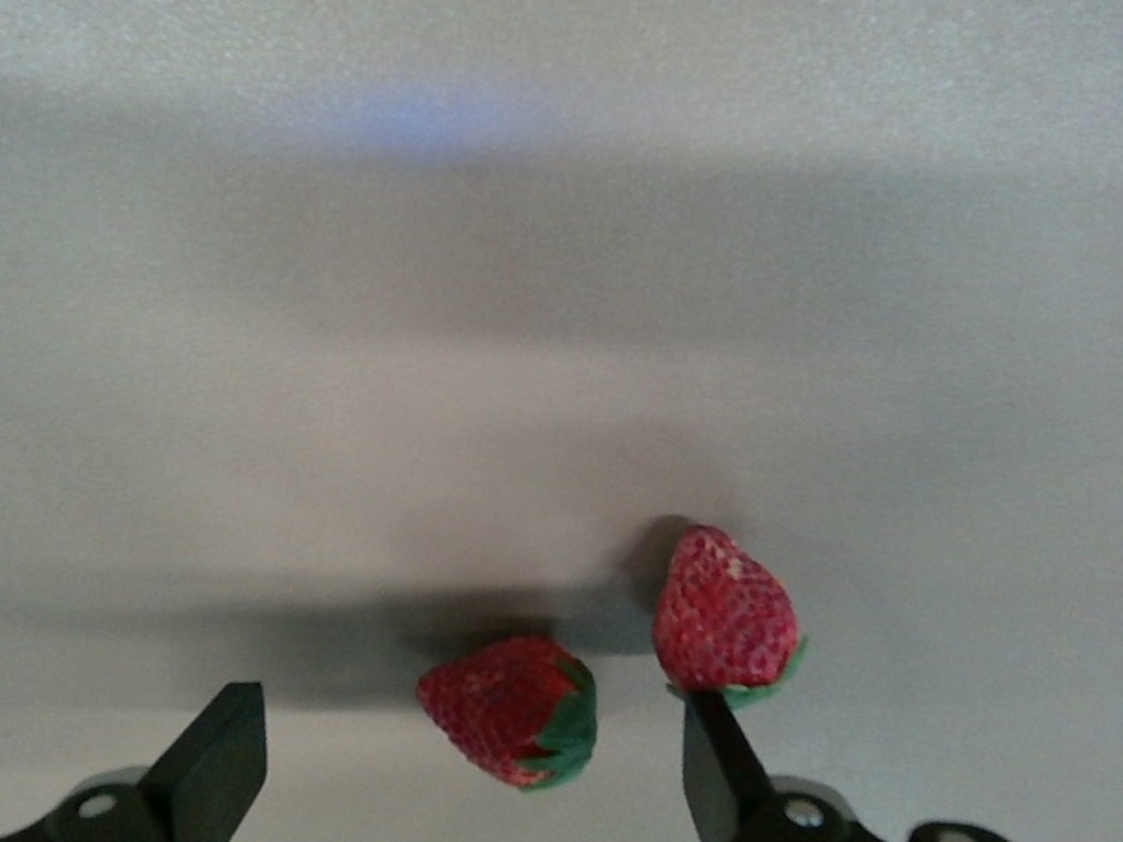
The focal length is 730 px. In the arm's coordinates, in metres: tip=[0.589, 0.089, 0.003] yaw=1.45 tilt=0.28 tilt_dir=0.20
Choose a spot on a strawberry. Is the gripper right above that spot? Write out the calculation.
Strawberry: pixel (513, 702)
Where the gripper would land: (481, 702)
Error right in the image: about 0.007 m
Error up in the image: about 0.012 m
Image right, in the arm's axes = (cos(yaw), sin(yaw)) = (cos(1.45), sin(1.45)) = (0.121, 0.993)
Image up, in the arm's axes = (-sin(yaw), cos(yaw)) = (-0.993, 0.121)
Move = error right * image right + error up * image up = 0.007 * (0.121, 0.993) + 0.012 * (-0.993, 0.121) = (-0.011, 0.008) m
Target = tip + move = (0.589, 0.089) + (-0.011, 0.008) = (0.578, 0.097) m
Distance to move = sqrt((-0.011)^2 + 0.008^2) = 0.014 m
Lined up (within 0.02 m)? 0.014 < 0.02, so yes
